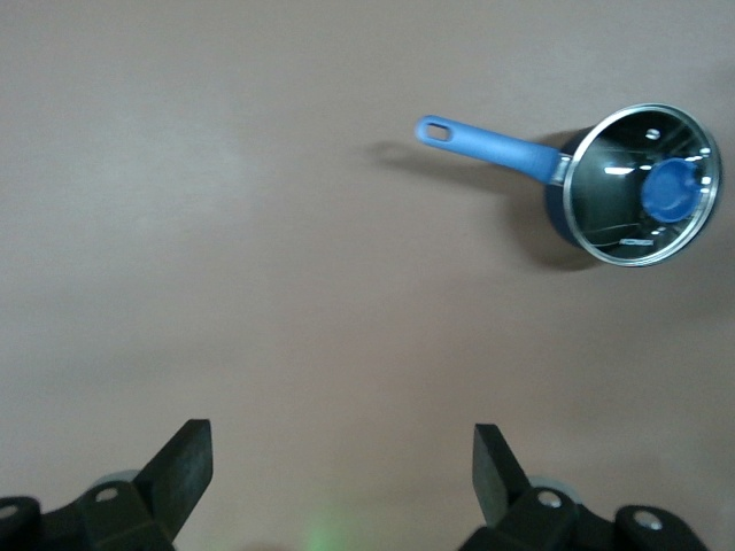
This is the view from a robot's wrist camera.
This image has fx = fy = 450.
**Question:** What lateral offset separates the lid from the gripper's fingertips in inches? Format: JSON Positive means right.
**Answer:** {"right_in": 11.0}

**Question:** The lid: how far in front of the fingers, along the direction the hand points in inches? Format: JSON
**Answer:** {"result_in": 11.1}

